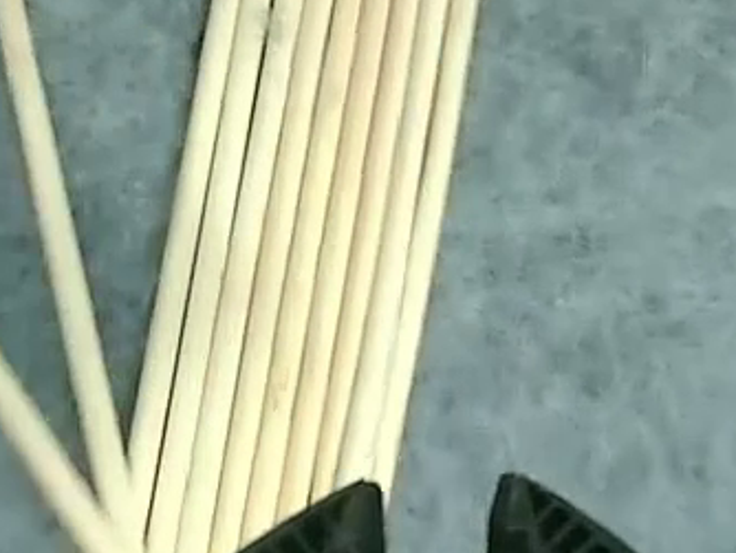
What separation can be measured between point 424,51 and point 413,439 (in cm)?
7.5

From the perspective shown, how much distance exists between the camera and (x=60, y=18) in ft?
0.641

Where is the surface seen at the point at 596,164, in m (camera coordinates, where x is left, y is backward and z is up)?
(-0.046, -0.198, 0.023)

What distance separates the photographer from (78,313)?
184 mm

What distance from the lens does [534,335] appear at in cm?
19.2

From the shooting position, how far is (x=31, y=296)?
187 mm

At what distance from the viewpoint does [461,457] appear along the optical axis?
188mm

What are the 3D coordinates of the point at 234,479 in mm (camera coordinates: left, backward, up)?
(24, -182, -37)

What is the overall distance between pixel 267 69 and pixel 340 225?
0.033 m

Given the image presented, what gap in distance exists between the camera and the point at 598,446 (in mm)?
191

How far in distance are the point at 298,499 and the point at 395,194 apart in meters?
0.060

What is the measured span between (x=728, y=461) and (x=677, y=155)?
0.207 ft

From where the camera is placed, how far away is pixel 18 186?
0.623ft

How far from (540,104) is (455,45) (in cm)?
2.1

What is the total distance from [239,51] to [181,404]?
67 mm

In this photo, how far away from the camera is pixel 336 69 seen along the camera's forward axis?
0.640 ft

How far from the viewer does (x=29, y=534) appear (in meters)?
0.181

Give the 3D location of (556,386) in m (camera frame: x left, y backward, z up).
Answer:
(-0.037, -0.192, -0.022)
